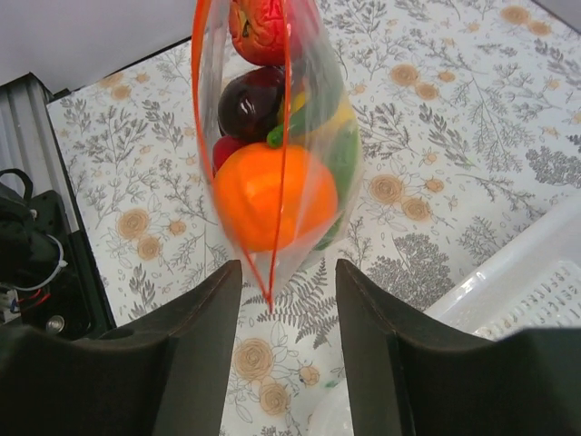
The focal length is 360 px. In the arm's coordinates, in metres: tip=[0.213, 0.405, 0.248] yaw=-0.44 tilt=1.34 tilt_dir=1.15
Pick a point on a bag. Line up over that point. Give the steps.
Bag: pixel (281, 158)
Going straight down, the gripper lands at: (309, 345)
Error right in the picture ≈ -0.006 m
Error up in the picture ≈ 0.072 m
Picture right, in the arm's axes = (cos(yaw), sin(yaw)) = (cos(-0.44), sin(-0.44)) = (0.905, -0.426)
Picture up, in the arm's axes = (-sin(yaw), cos(yaw)) = (0.426, 0.905)
Move = error right * picture right + error up * picture up = -0.006 * (0.905, -0.426) + 0.072 * (0.426, 0.905) = (0.025, 0.068) m
Goal = tip + move = (0.213, 0.405) + (0.025, 0.068) = (0.238, 0.473) m
Length of the move = sqrt(0.025^2 + 0.068^2) = 0.072 m
Already lined up (within 0.02 m)? 0.072 >= 0.02, so no
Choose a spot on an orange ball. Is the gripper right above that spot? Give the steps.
Orange ball: pixel (247, 182)
Going straight down, the gripper lands at: (309, 345)
Error right in the picture ≈ -0.025 m
Error up in the picture ≈ 0.056 m
Picture right, in the arm's axes = (cos(yaw), sin(yaw)) = (cos(-0.44), sin(-0.44)) = (0.905, -0.426)
Picture up, in the arm's axes = (-sin(yaw), cos(yaw)) = (0.426, 0.905)
Move = error right * picture right + error up * picture up = -0.025 * (0.905, -0.426) + 0.056 * (0.426, 0.905) = (0.001, 0.061) m
Goal = tip + move = (0.213, 0.405) + (0.001, 0.061) = (0.214, 0.466) m
Length of the move = sqrt(0.001^2 + 0.061^2) = 0.061 m
Lined up (within 0.02 m)? 0.061 >= 0.02, so no
